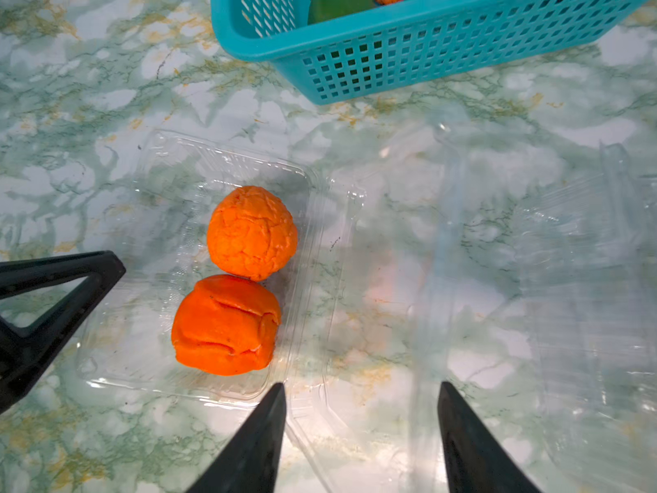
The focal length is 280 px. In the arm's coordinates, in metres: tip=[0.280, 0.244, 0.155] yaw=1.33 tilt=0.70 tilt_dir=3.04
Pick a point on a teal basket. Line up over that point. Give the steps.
Teal basket: at (411, 42)
Spot straight below the gripper: (374, 346)
Gap right in the picture ~ 0.034 m
Gap up in the picture ~ 0.210 m
Picture right, in the arm's axes = (cos(yaw), sin(yaw)) = (cos(1.33), sin(1.33)) = (0.238, 0.971)
Picture up, in the arm's axes = (-sin(yaw), cos(yaw)) = (-0.971, 0.238)
Move = gap right * picture right + gap up * picture up = 0.034 * (0.238, 0.971) + 0.210 * (-0.971, 0.238) = (-0.196, 0.083) m
New position = tip + move = (0.280, 0.244) + (-0.196, 0.083) = (0.084, 0.327) m
Distance to move = sqrt((-0.196)**2 + 0.083**2) = 0.213 m
Lined up to begin with (within 0.02 m)? 0.213 >= 0.02, so no
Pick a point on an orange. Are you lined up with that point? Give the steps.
Orange: at (253, 233)
Spot straight below the gripper: (374, 346)
Gap right in the picture ~ -0.086 m
Gap up in the picture ~ 0.080 m
Picture right, in the arm's axes = (cos(yaw), sin(yaw)) = (cos(1.33), sin(1.33)) = (0.238, 0.971)
Picture up, in the arm's axes = (-sin(yaw), cos(yaw)) = (-0.971, 0.238)
Move = gap right * picture right + gap up * picture up = -0.086 * (0.238, 0.971) + 0.080 * (-0.971, 0.238) = (-0.098, -0.064) m
New position = tip + move = (0.280, 0.244) + (-0.098, -0.064) = (0.182, 0.180) m
Distance to move = sqrt((-0.098)**2 + (-0.064)**2) = 0.117 m
Lined up (within 0.02 m)? 0.117 >= 0.02, so no
